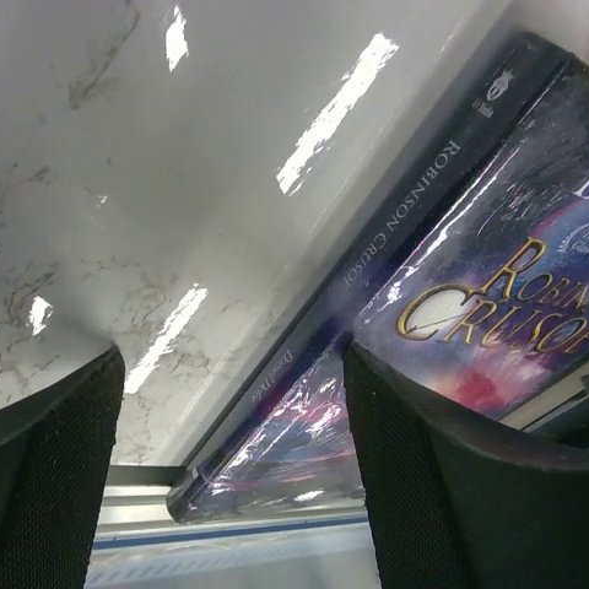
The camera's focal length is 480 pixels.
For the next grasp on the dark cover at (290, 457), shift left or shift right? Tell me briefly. Right for the dark cover at (290, 457).
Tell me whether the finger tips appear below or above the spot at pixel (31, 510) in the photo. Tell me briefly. The finger tips appear above the spot at pixel (31, 510) in the photo.
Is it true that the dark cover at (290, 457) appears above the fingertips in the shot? No.
